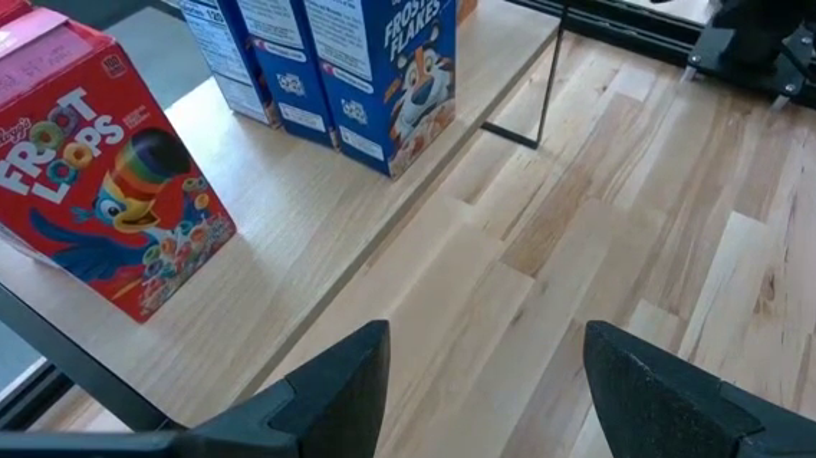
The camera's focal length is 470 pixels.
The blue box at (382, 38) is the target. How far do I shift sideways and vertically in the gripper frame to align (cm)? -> left: 4.3, then up: 8.0
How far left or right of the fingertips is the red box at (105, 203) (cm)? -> left: 15.8
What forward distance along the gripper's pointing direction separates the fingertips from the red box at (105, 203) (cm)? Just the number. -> 9.6
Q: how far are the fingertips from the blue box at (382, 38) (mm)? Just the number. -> 172
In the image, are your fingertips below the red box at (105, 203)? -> yes
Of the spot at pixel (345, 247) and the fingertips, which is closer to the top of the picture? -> the spot at pixel (345, 247)
